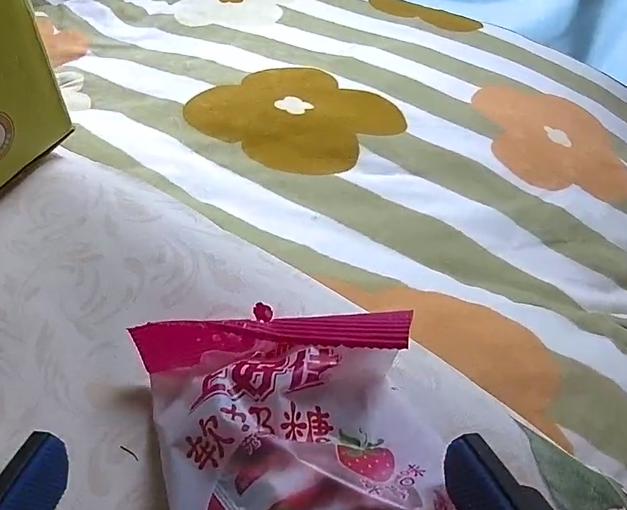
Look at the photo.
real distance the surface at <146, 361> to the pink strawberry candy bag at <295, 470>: 0.07 meters
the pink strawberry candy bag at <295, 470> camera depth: 0.11 meters
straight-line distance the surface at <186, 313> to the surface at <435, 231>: 0.34 meters
